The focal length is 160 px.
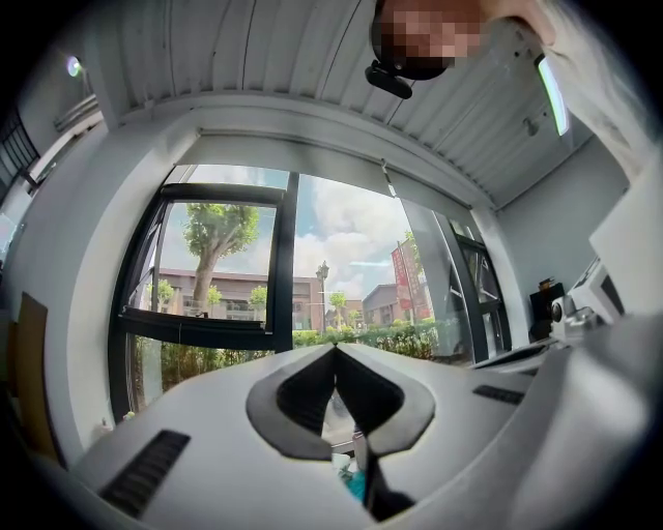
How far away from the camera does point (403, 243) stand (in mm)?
1134

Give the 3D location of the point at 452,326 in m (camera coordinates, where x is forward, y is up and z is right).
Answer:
(1.084, -0.510, 1.022)

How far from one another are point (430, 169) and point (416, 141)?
1.134 ft

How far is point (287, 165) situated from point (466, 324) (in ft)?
6.654

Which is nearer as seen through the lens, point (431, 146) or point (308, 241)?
point (308, 241)

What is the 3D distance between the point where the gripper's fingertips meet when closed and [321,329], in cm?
67.6

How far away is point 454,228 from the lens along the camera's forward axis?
147.1 cm

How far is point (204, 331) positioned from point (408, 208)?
1701 mm

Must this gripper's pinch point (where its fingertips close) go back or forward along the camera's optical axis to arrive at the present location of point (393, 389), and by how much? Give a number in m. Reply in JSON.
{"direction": "back", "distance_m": 0.057}

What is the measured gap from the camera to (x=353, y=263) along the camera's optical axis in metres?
0.916

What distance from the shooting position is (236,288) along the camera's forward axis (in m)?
0.685

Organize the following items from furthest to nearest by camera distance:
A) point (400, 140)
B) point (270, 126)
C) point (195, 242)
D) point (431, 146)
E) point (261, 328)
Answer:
point (431, 146) > point (400, 140) > point (270, 126) > point (195, 242) > point (261, 328)

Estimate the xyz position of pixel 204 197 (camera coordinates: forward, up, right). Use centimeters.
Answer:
(76.7, 43.5, -79.3)

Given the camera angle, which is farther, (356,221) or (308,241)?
(356,221)

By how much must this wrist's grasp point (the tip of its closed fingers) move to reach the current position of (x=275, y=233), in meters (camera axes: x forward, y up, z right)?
(0.674, 0.229, -0.306)

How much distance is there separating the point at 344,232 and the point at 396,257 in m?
0.416

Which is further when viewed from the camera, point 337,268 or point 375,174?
point 375,174

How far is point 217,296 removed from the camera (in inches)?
25.31

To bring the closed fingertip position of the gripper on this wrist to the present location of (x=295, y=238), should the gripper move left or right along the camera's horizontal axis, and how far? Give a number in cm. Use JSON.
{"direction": "left", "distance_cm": 20.6}

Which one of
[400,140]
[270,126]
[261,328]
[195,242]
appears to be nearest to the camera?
[261,328]

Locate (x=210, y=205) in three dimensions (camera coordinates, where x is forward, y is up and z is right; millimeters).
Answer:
(790, 381, -749)

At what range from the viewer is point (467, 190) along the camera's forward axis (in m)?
1.650

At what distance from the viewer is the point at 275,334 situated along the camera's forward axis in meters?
0.600

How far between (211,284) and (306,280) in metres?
0.477

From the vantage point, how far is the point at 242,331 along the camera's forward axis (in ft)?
1.880

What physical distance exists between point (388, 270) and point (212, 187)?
4.146 feet

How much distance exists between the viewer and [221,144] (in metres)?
0.854
